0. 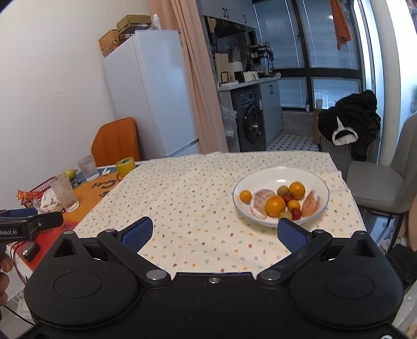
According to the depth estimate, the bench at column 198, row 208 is 0.45m from the camera.
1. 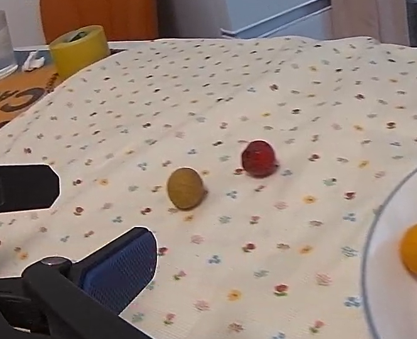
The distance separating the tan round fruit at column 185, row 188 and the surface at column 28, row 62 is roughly 0.50m.
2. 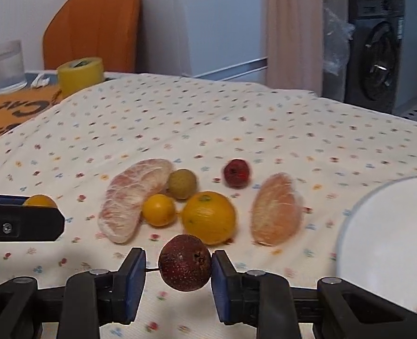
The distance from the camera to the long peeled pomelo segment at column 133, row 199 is 0.27m.
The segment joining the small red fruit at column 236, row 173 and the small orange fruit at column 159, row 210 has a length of 0.08m.
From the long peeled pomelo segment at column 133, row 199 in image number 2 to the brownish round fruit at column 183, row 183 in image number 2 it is 0.04m.
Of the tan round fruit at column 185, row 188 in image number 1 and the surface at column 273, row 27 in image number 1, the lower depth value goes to the tan round fruit at column 185, row 188 in image number 1.
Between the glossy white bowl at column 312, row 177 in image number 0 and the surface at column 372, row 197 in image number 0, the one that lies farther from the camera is the surface at column 372, row 197 in image number 0.
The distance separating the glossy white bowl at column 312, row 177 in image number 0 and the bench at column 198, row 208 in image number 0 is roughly 0.28m.
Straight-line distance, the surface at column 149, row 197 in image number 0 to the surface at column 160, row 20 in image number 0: 1.41m.
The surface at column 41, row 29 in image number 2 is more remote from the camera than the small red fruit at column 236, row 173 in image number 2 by 0.87m.
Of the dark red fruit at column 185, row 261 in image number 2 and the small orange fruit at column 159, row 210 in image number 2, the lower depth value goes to the dark red fruit.
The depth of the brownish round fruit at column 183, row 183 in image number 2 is 0.29m.
